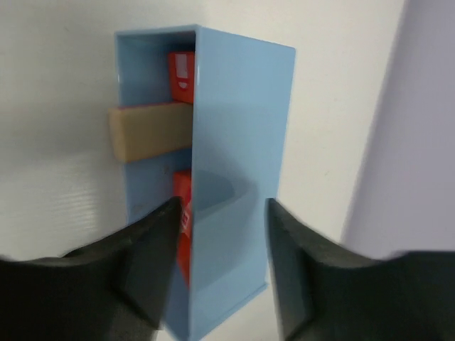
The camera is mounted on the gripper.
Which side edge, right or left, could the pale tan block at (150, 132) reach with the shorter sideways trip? left
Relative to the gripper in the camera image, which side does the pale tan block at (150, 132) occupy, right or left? left
